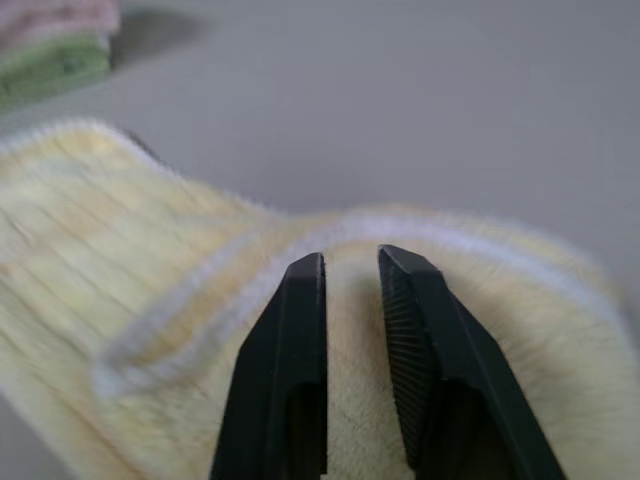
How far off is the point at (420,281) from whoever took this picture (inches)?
2.9 inches
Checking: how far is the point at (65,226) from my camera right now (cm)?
20.5 centimeters
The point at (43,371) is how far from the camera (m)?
0.151 meters
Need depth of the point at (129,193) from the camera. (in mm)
221 millimeters
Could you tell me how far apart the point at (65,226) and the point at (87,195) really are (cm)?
2.5 centimeters
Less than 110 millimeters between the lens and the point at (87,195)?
No
